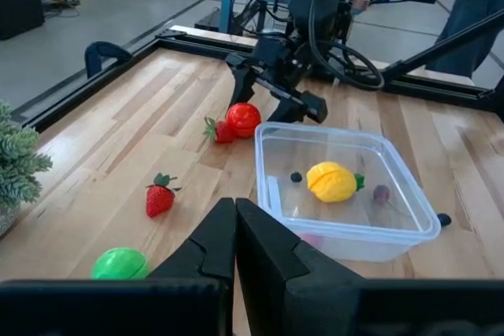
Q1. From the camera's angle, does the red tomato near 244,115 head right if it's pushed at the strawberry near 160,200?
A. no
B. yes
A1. A

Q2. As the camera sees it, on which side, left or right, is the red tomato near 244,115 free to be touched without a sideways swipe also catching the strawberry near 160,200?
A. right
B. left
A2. A

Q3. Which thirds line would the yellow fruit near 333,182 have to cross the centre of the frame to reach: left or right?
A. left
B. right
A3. A

